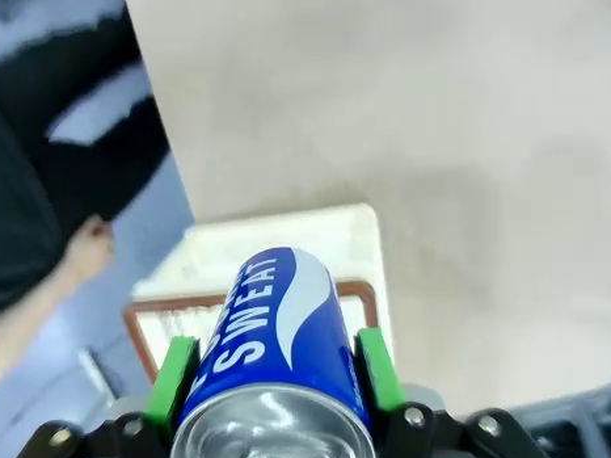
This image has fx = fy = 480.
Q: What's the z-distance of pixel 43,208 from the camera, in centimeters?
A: Around 66.7 centimeters.
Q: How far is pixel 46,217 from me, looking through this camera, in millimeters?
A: Pixel 46,217 sits about 671 millimeters away.
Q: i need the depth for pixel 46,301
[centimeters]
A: The depth is 67.1 centimeters.
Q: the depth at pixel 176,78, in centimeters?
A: About 55.2 centimeters from the camera.
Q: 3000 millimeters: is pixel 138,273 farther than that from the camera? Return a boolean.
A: False
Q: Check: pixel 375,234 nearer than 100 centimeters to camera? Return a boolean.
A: True
